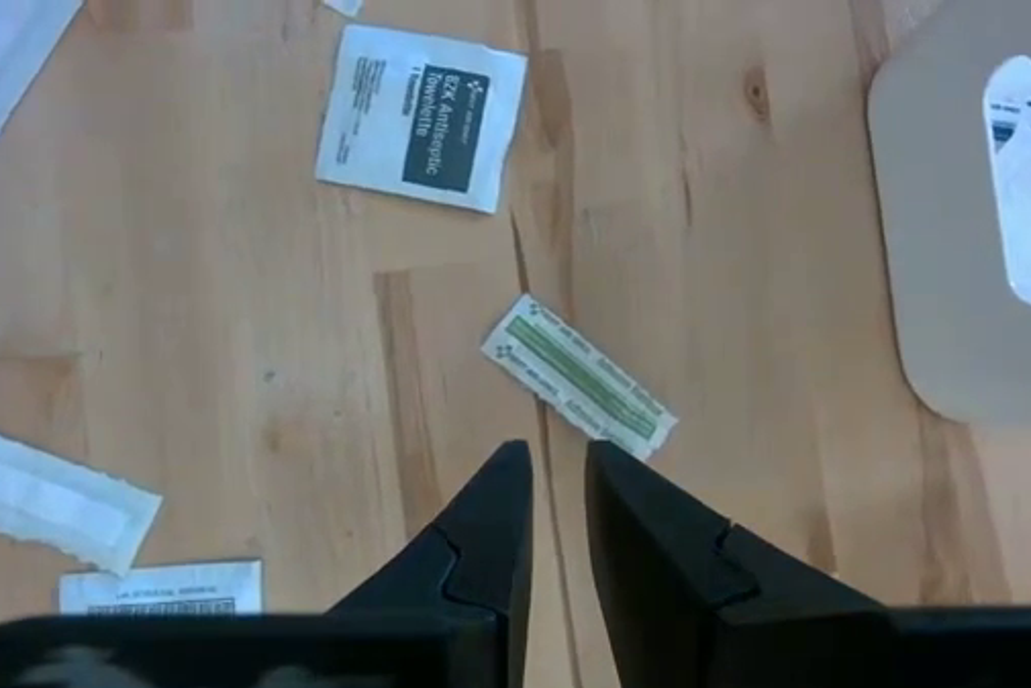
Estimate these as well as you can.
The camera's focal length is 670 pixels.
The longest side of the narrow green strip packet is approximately 6.2 centimeters.
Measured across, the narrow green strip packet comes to 2.2 centimeters.
